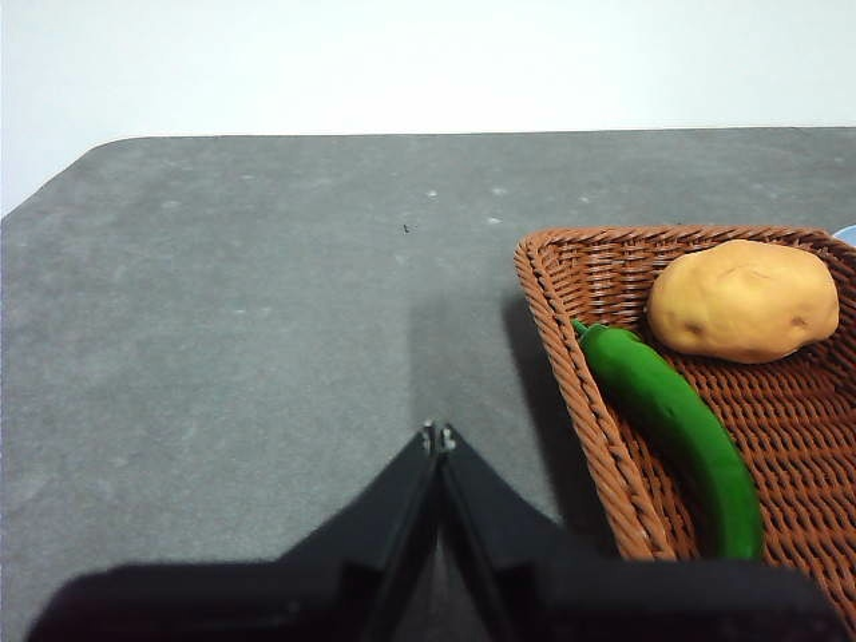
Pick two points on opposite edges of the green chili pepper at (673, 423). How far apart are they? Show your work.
Actual size: about 12.2 cm
Endpoints: (608, 328), (760, 551)
Size in pixels = sqrt((760 - 608)^2 + (551 - 328)^2) = 270 px
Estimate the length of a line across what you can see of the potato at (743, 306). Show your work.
Actual size: about 6.2 cm
Endpoints: (736, 360), (752, 242)
Size in pixels = sqrt((752 - 736)^2 + (360 - 242)^2) = 119 px
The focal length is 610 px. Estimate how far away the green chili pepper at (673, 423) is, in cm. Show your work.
Distance = focal length * actual size / size in pixels = 610 * 12.2 / 270 = 27.6 cm
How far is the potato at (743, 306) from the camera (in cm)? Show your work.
Distance = focal length * actual size / size in pixels = 610 * 6.2 / 119 = 31.8 cm
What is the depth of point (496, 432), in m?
0.303
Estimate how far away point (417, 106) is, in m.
0.729
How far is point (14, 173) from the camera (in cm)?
72.0
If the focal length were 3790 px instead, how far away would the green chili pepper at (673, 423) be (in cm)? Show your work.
Distance = focal length * actual size / size in pixels = 3790 * 12.2 / 270 = 171.3 cm
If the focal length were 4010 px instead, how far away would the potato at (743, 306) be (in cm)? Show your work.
Distance = focal length * actual size / size in pixels = 4010 * 6.2 / 119 = 208.9 cm
